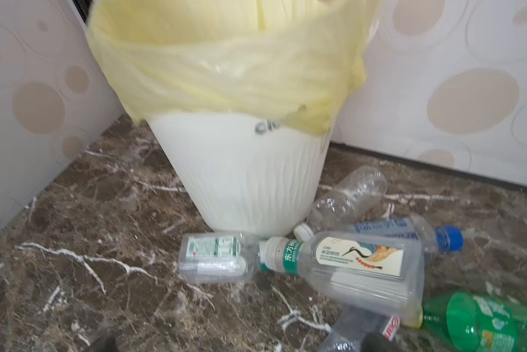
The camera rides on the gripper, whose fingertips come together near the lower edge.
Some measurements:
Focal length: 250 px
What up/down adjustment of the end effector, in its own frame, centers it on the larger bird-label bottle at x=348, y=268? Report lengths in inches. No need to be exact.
You'd move 3 in down.

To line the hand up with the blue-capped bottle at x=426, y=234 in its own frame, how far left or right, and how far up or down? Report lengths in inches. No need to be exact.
You'd move 9 in right and 4 in down.

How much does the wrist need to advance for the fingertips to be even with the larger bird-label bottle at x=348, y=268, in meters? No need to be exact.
Roughly 0.13 m.

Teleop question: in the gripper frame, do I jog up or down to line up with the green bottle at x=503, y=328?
It's down.

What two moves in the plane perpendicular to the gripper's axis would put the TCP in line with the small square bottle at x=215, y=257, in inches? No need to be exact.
Shift 1 in left and 5 in down.

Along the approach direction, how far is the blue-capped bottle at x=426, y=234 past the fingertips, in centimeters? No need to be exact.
About 21 cm along the axis.

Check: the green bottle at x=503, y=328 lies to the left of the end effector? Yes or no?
No

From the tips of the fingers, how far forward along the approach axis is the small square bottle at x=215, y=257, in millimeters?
I'd say 215 mm.

